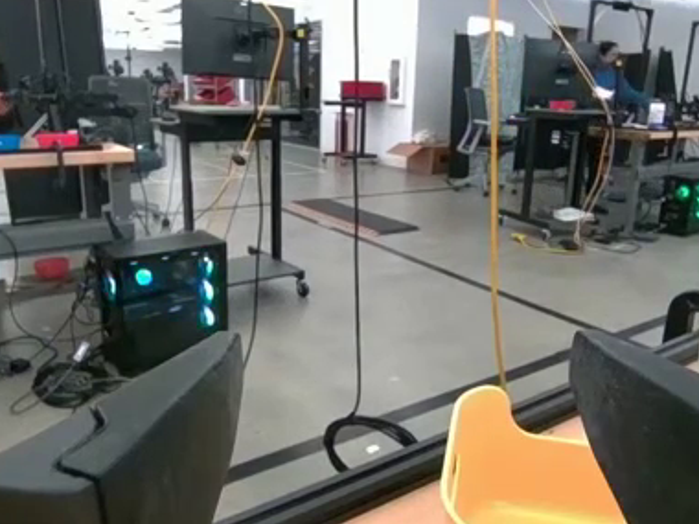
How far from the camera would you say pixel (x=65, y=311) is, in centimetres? Around 244.6 cm.
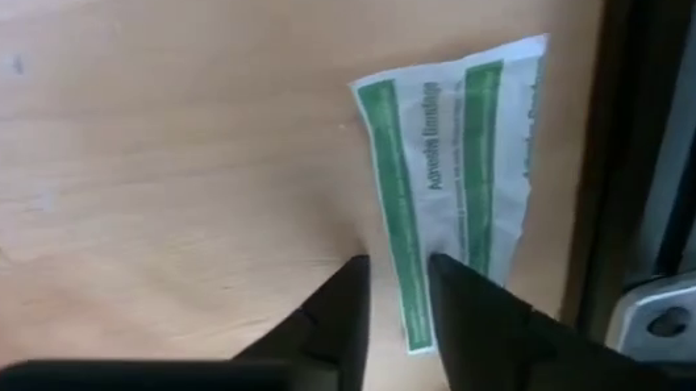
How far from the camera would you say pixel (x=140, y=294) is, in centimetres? Around 10.1 cm.
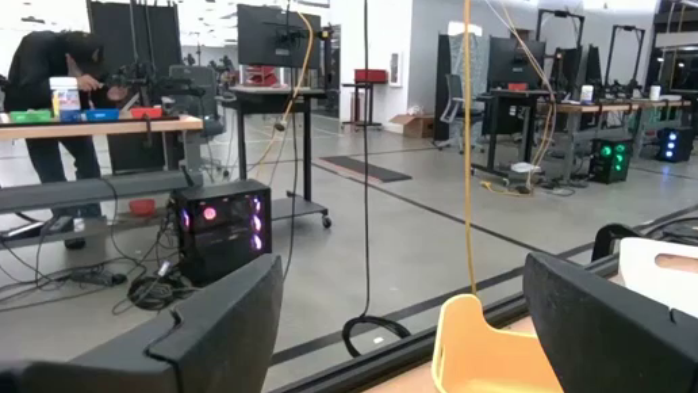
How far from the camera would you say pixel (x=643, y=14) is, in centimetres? Around 466.3 cm.
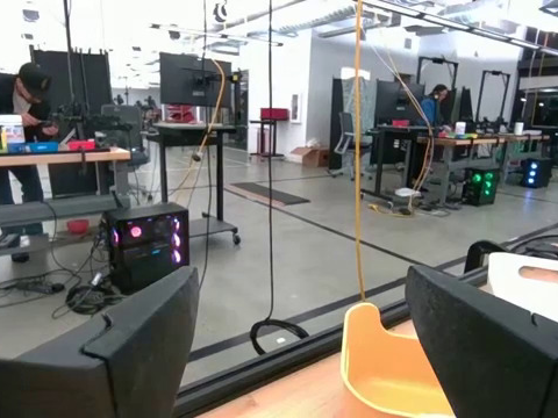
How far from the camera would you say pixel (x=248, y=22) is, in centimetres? Around 483.4 cm.
